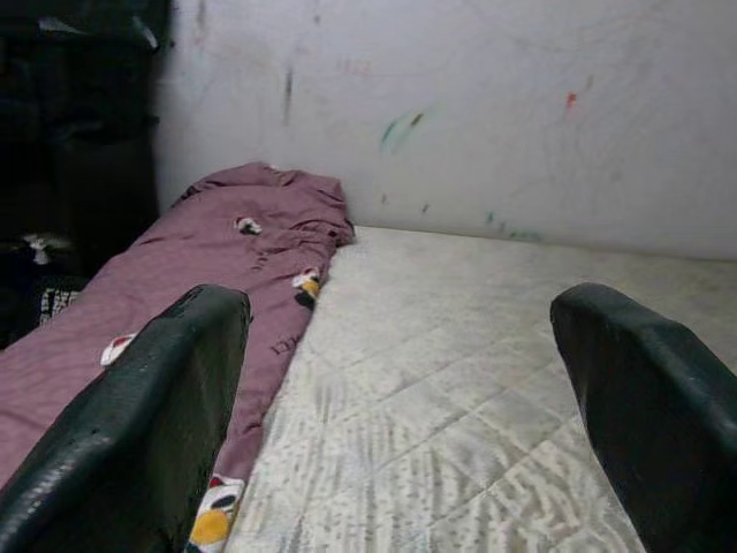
Operator: Checking: how far is the surface at [590, 30] from my camera right now? Reply in plain English.
Robot: Seen from the camera, the surface at [590, 30] lies at a depth of 1091 mm.
Operator: Is it more than 550 mm from the camera to the surface at [89, 363]?
Robot: yes
Operator: Next: the surface at [319, 51] or the surface at [716, 402], which is closer to the camera? Reply in plain English.
Robot: Looking at the surface at [319, 51] and the surface at [716, 402], the camera sits closer to the surface at [716, 402].
Operator: From the camera, how far is the surface at [229, 320]? Reply in plain English.
Robot: The surface at [229, 320] has a depth from the camera of 89 mm.
Operator: I'd like the distance from the camera to the surface at [705, 303]. Reply in plain English.
Robot: Looking through the camera, the surface at [705, 303] is about 1028 mm away.
